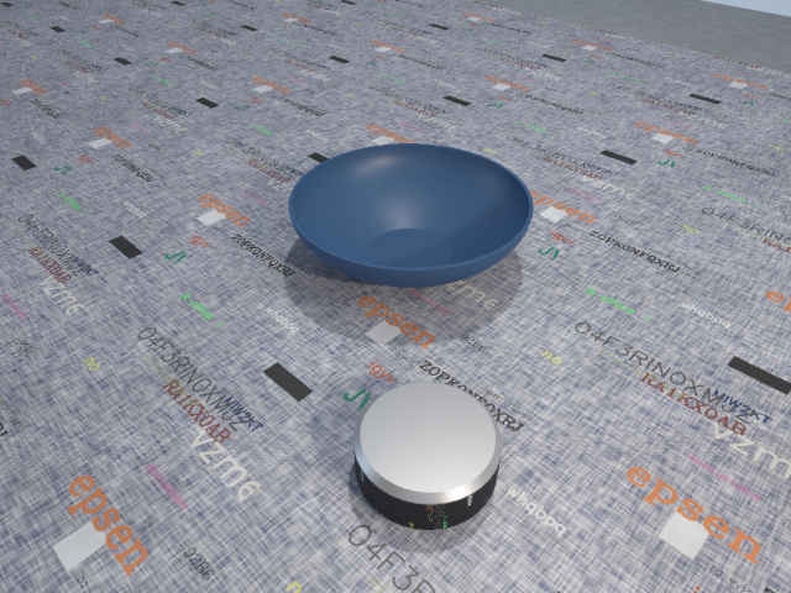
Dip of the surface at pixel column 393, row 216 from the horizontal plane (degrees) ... 28
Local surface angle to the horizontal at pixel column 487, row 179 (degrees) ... 59
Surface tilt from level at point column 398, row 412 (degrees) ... 0
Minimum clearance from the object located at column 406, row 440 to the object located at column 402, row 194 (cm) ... 8.3
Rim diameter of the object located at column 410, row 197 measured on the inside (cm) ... 19.4
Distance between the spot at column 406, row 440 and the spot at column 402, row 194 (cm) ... 29.7
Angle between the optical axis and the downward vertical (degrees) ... 50
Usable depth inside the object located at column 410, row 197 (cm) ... 5.5
